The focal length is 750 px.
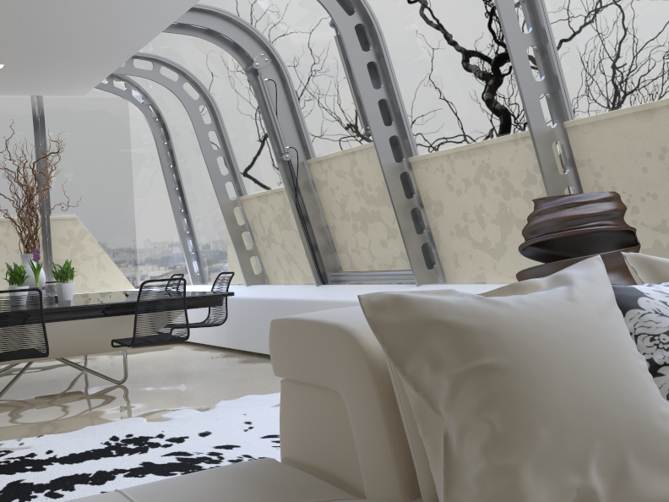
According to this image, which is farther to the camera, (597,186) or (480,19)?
(480,19)

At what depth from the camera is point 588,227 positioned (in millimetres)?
3462

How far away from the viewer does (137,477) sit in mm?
3601

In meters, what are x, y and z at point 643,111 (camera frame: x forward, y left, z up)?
(4.10, -1.71, 0.77)

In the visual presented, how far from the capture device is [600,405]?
1.36 metres

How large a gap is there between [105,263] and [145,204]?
3.01ft

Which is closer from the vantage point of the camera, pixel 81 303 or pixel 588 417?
pixel 588 417

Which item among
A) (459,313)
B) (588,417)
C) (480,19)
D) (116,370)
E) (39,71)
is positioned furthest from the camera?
(116,370)

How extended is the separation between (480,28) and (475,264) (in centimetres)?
175

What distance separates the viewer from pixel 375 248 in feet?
21.8

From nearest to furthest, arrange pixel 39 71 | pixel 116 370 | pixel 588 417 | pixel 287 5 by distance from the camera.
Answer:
1. pixel 588 417
2. pixel 287 5
3. pixel 39 71
4. pixel 116 370

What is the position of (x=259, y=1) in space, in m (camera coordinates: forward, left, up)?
(6.31, 0.63, 2.11)

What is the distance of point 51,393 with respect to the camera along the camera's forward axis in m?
6.36

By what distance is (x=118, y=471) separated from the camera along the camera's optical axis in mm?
3723

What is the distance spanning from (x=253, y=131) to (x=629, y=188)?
443 centimetres

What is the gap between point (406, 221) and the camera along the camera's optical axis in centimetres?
587

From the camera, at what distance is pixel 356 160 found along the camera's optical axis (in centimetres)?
643

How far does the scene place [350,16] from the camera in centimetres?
566

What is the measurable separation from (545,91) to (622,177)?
2.31 ft

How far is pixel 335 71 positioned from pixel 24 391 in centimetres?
384

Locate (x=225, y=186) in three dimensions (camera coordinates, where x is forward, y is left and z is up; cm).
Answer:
(881, 127, 76)

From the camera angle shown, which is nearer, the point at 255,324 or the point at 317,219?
the point at 317,219

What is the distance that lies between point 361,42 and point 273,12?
3.42 ft
